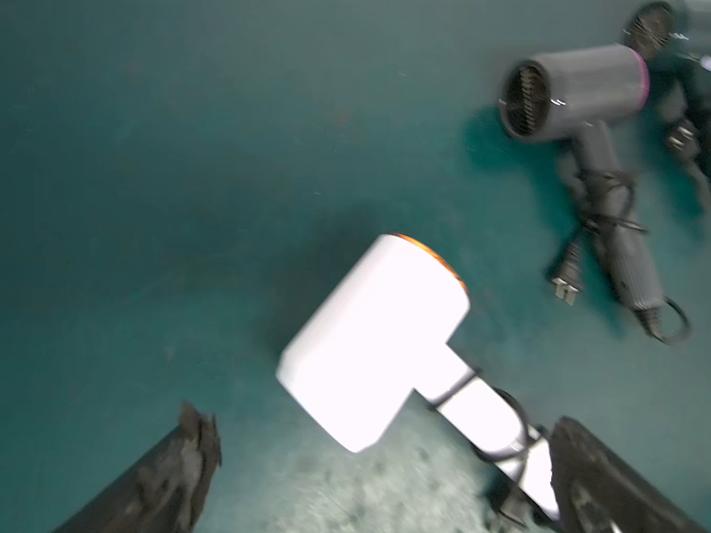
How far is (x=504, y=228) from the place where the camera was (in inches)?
12.35

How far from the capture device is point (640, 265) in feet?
0.958

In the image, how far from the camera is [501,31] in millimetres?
358

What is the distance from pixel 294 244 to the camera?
274mm

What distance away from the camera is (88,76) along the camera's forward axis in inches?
10.34

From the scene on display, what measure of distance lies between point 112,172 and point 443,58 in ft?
0.987

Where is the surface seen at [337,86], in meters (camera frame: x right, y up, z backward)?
(-0.015, 0.150, -0.303)

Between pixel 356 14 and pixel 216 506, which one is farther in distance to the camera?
pixel 356 14

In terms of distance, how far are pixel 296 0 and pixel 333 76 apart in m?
0.078

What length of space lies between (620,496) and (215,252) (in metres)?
0.250

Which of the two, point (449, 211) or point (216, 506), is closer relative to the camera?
point (216, 506)

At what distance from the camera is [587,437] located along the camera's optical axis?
0.086m

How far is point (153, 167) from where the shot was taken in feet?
0.858

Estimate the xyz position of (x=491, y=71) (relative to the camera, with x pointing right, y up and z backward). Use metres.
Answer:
(0.142, 0.190, -0.344)

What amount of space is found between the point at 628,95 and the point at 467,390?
285 millimetres

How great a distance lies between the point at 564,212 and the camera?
1.087 ft

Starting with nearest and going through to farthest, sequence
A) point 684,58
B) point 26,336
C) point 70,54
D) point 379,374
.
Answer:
1. point 379,374
2. point 26,336
3. point 70,54
4. point 684,58
